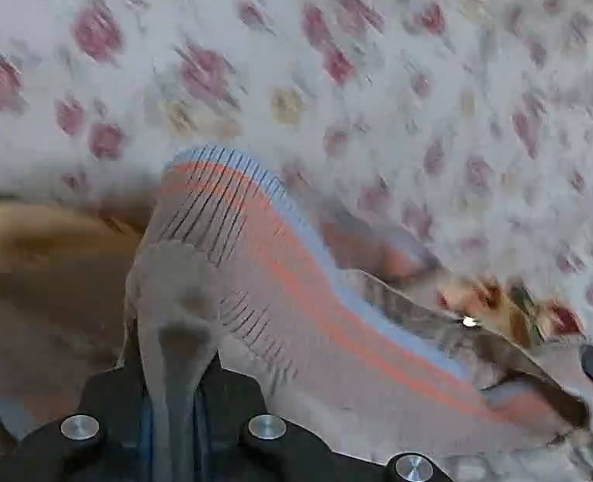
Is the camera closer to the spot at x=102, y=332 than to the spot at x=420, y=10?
Yes.
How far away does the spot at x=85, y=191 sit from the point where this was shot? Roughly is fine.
0.25 m.
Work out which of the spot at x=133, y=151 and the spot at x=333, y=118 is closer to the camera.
The spot at x=133, y=151.
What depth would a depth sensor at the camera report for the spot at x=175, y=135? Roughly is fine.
0.26 m.
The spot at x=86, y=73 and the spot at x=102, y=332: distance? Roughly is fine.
0.13 m.
